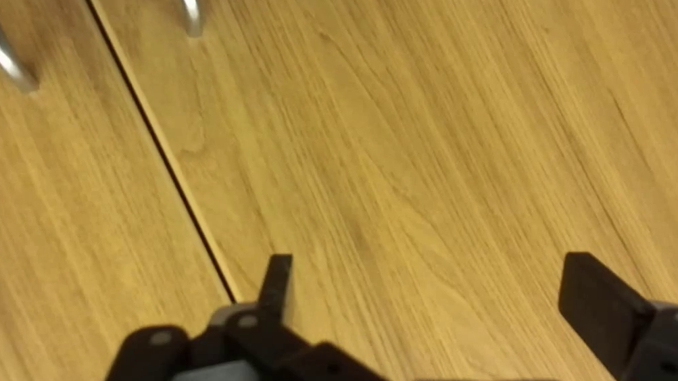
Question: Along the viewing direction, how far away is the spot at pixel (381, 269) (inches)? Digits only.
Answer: 9.5

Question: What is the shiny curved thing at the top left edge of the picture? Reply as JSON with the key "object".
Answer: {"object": "metal handle"}

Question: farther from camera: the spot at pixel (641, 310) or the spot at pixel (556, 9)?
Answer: spot at pixel (556, 9)

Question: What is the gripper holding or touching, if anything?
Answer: The gripper doesn't appear to be holding anything between its fingers.

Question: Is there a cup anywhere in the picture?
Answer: No, there isn't.

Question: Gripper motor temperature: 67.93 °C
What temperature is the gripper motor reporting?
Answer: 67.93 °C

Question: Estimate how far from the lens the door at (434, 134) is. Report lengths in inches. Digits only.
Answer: 10.4

